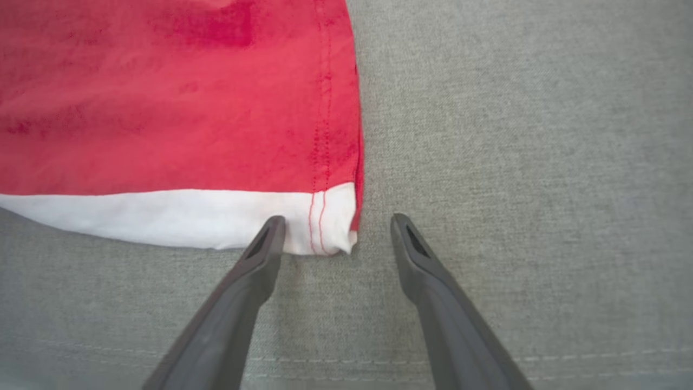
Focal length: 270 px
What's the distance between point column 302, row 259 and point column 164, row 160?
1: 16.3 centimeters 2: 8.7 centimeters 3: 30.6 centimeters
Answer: 2
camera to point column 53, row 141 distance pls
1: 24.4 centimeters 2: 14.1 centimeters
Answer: 2
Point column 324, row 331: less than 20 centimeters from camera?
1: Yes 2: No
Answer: 1
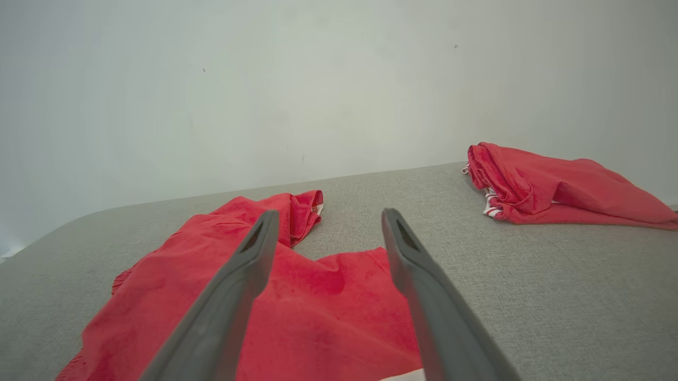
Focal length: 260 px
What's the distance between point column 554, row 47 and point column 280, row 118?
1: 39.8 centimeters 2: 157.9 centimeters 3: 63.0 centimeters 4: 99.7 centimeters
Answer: 3
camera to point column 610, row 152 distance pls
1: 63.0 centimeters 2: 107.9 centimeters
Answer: 1
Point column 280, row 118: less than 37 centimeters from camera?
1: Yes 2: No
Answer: 2
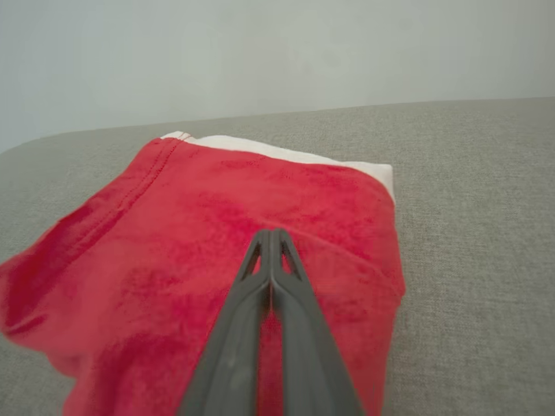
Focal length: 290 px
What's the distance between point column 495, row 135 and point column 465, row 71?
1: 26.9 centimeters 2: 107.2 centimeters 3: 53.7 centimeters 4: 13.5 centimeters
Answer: 1
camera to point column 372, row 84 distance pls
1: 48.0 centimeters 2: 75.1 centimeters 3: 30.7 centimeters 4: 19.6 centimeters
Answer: 1
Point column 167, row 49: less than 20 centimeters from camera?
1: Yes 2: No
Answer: 2
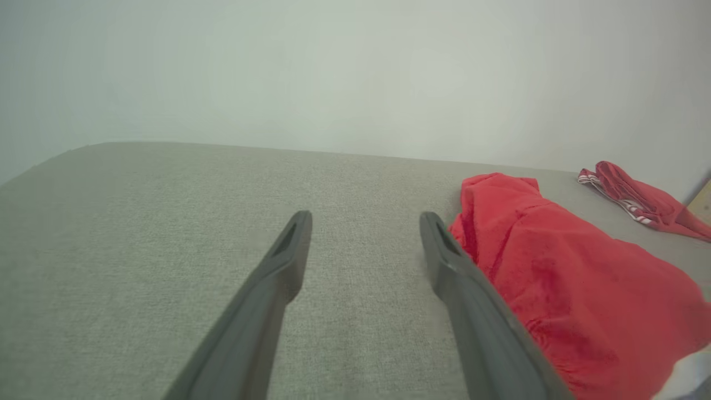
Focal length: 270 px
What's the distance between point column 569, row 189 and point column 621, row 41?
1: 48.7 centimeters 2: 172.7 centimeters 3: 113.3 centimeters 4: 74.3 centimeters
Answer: 1
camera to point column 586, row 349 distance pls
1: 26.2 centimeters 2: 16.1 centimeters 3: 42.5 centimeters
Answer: 2
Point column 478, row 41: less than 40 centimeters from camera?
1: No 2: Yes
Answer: 1
